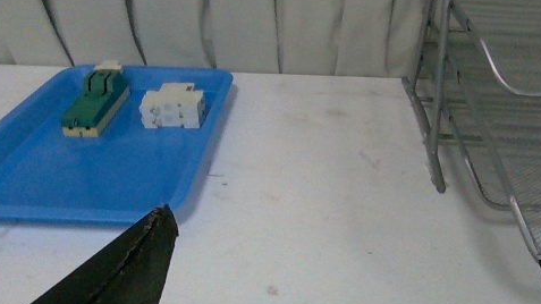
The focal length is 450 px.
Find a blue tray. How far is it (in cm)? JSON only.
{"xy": [17, 178], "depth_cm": 50.8}
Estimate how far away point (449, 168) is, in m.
0.543
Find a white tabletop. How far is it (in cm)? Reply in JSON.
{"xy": [311, 178], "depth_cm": 52.0}
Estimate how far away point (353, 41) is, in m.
0.698
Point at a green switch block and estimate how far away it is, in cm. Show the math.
Position in the image: (95, 101)
Edge pixels: (82, 93), (115, 115)
Span in the image = √((115 − 82)² + (115 − 93)²) = 40 px
Physical span ≈ 5.6 cm
Distance from the camera = focal length × physical span ÷ span in the image = 450 × 5.6 ÷ 40 = 63.0 cm
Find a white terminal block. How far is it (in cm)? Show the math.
Position in the image: (172, 108)
Edge pixels: (140, 106), (205, 106)
Span in the image = 205 − 140 = 65 px
Physical span ≈ 8.5 cm
Distance from the camera = focal length × physical span ÷ span in the image = 450 × 8.5 ÷ 65 = 58.8 cm
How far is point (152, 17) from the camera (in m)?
0.681
